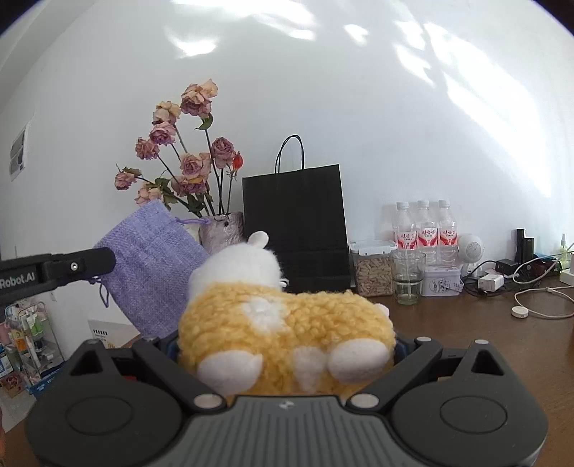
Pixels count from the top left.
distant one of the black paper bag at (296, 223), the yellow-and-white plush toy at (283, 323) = The black paper bag
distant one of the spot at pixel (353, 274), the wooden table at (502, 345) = The spot at pixel (353, 274)
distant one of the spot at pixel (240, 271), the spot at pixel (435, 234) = The spot at pixel (435, 234)
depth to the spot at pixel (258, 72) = 66.8 cm
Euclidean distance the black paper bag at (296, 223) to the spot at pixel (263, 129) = 30.8 cm
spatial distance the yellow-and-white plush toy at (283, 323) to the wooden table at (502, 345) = 42.8 cm
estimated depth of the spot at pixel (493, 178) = 58.6 cm
